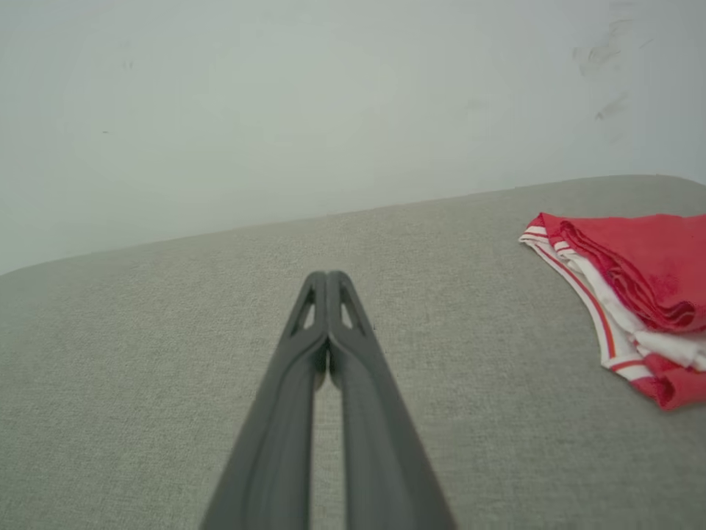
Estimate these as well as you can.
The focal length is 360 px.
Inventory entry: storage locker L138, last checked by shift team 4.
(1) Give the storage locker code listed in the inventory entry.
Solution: The storage locker code is L138.
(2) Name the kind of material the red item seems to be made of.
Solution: fabric
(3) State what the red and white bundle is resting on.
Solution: a grey, fine-textured surface
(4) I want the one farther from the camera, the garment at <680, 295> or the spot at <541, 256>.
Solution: spot at <541, 256>
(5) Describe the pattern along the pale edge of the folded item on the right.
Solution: red and white stripes
